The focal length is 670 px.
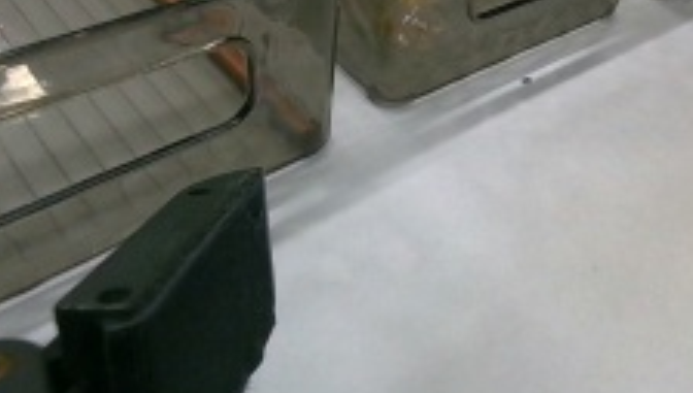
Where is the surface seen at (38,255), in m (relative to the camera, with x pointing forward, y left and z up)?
(0.192, 0.079, -0.015)

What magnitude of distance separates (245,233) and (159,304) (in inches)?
0.88

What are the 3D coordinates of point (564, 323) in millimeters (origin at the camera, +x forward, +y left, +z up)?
(200, -67, -39)

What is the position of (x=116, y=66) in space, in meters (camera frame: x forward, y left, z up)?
(0.165, 0.052, 0.030)

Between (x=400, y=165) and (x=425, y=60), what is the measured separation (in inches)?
1.65

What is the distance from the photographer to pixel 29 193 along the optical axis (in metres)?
0.219

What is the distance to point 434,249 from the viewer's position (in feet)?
0.712

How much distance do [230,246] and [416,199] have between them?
0.151 meters

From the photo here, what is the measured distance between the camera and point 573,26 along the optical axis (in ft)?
0.981

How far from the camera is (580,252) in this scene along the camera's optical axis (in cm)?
21.9

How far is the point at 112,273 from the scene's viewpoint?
0.074 metres

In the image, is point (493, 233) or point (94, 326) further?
point (493, 233)

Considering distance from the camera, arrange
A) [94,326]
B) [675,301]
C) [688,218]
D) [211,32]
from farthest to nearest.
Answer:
[688,218] > [675,301] > [211,32] > [94,326]

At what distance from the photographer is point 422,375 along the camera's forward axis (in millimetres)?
188

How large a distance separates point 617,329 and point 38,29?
0.778ft

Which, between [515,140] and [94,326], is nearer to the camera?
[94,326]

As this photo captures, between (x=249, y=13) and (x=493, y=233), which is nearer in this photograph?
(x=249, y=13)

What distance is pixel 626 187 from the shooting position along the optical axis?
0.785 ft

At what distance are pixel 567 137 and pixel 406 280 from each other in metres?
0.096

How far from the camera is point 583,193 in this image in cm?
23.7

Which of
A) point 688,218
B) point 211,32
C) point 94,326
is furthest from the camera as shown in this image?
point 688,218

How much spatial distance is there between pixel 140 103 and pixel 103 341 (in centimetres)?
19.5

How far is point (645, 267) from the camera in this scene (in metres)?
0.215
